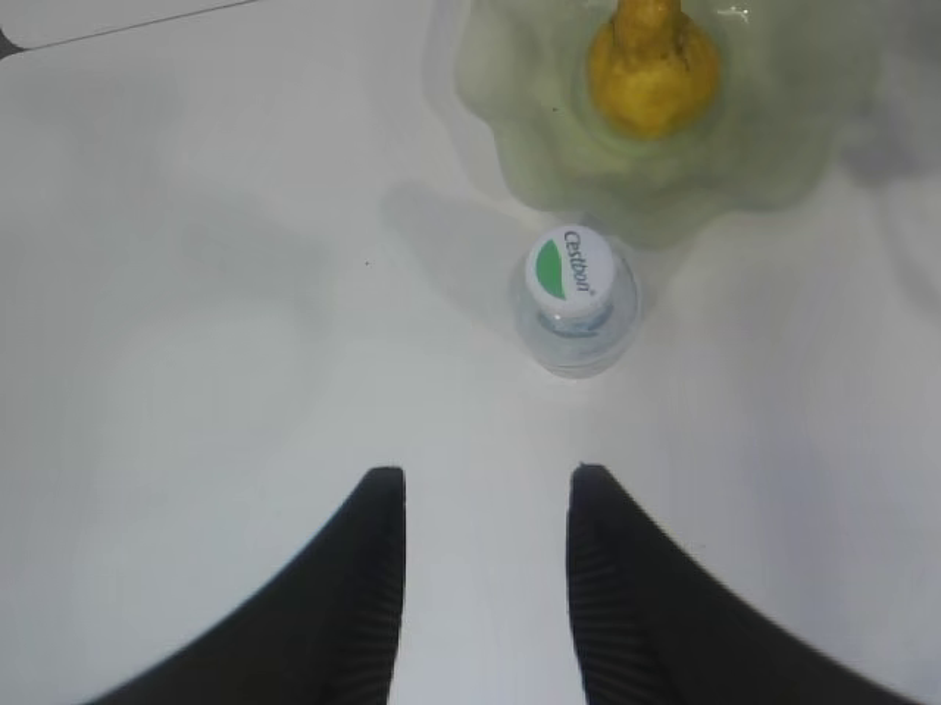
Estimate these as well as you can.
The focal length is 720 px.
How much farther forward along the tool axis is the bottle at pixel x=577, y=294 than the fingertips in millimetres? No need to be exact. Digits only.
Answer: 136
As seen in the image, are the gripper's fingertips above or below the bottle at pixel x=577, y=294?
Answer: below
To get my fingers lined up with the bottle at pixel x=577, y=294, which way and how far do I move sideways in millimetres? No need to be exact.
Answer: 34 right
